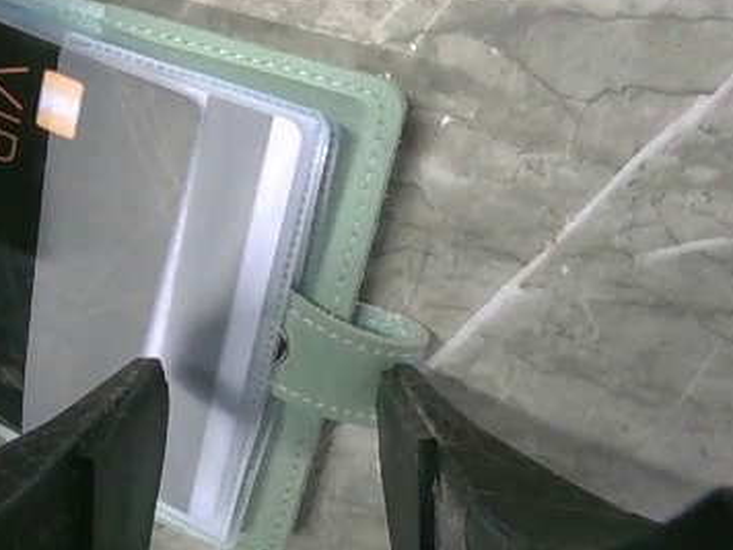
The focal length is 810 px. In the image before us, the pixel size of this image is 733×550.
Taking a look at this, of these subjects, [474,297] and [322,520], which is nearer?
[474,297]

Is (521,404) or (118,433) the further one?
(521,404)

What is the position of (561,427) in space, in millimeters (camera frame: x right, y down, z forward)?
(36, 29, 155)

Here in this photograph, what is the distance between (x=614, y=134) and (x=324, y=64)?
51 millimetres

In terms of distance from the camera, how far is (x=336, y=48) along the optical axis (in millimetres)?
143

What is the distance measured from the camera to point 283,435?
160mm

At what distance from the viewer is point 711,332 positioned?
0.143 m

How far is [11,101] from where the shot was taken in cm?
14.9

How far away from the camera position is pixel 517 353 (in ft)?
0.500

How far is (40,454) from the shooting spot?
9.7cm

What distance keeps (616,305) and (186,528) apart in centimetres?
9.8

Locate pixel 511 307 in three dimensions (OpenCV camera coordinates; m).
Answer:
(0.026, 0.006, 0.150)

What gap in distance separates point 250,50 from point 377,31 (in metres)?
0.024

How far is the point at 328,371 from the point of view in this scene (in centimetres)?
15.2

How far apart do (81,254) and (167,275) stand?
0.019 m

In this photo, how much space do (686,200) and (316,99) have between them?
2.53 inches

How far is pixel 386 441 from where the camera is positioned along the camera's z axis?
13.8 centimetres

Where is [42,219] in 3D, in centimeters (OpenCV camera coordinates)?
(-6.4, -1.1, 15.4)

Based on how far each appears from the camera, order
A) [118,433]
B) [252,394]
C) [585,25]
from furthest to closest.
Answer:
1. [252,394]
2. [585,25]
3. [118,433]

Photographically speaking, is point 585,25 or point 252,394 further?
point 252,394

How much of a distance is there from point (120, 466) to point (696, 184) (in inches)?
3.98

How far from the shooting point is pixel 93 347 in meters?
0.160

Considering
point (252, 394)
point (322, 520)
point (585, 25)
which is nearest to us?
point (585, 25)
